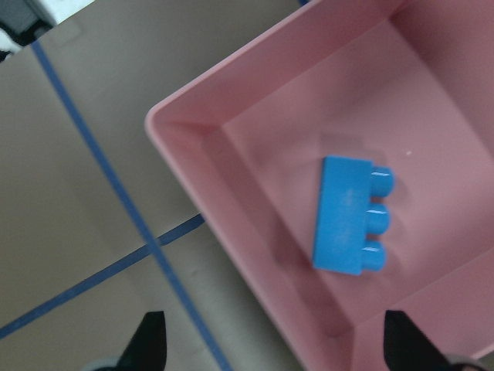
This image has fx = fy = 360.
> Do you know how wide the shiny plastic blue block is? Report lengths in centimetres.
6.0cm.
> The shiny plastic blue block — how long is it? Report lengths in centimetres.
9.4cm.
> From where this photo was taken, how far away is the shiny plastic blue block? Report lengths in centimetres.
29.4cm.
